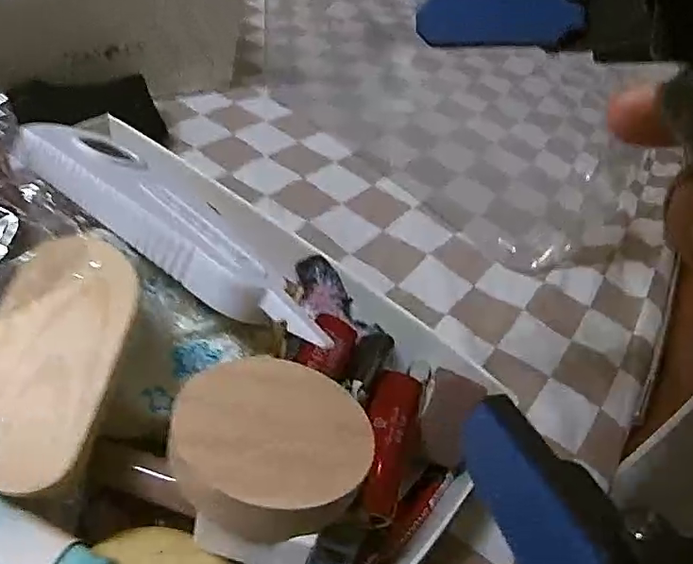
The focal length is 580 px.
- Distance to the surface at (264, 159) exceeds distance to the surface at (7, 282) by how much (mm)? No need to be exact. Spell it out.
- Two hundred seventy-one millimetres
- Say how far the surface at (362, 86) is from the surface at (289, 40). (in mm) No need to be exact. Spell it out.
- Eighty-six millimetres
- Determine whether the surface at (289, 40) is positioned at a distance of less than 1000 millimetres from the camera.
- Yes
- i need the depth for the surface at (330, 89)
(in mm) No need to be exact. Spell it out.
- Four hundred seventy-nine millimetres
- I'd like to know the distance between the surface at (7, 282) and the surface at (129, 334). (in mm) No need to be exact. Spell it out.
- Forty-seven millimetres
